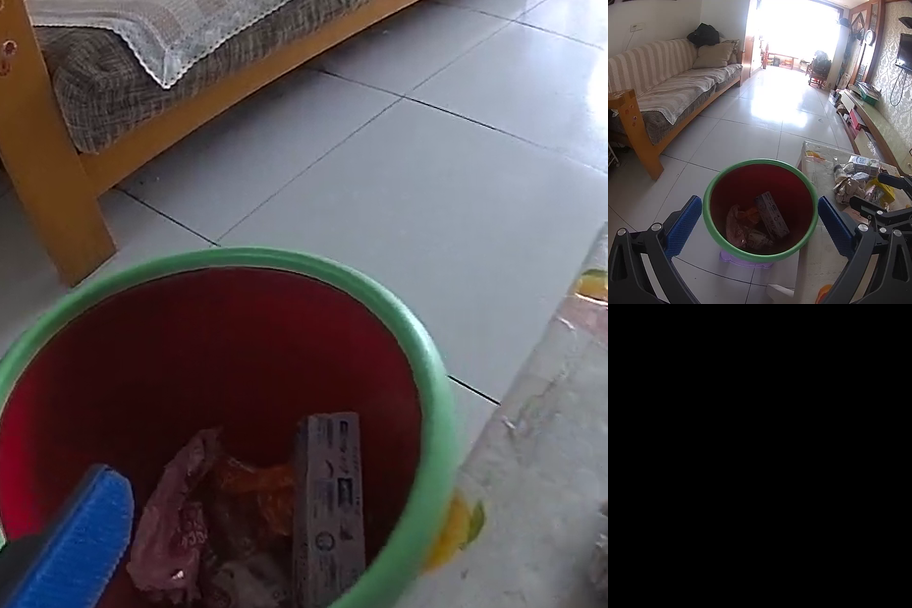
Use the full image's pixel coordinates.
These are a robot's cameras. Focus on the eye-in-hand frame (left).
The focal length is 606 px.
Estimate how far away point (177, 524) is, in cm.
40.9
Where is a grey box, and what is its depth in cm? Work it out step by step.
Pixel: (329, 503)
Edge pixels: (293, 519), (364, 519)
Apparent size = 364 - 293 = 71 px
Physical size ~ 4.6 cm
Distance = focal length * physical size / apparent size = 606 * 4.6 / 71 = 39.3 cm
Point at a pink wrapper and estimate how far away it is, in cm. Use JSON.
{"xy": [177, 528], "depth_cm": 40.9}
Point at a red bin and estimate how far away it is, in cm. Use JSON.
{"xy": [211, 468], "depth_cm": 43.5}
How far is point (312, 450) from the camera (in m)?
0.386
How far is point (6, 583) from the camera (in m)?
0.069
